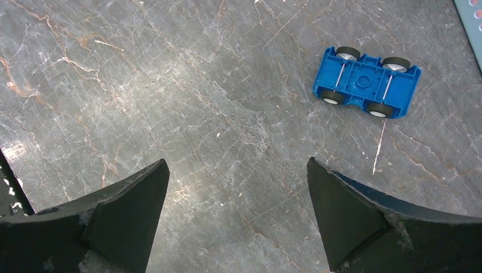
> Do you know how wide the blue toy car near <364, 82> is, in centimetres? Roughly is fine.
Best guess: 5 centimetres.
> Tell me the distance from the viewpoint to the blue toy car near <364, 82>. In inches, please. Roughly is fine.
Maybe 10 inches.
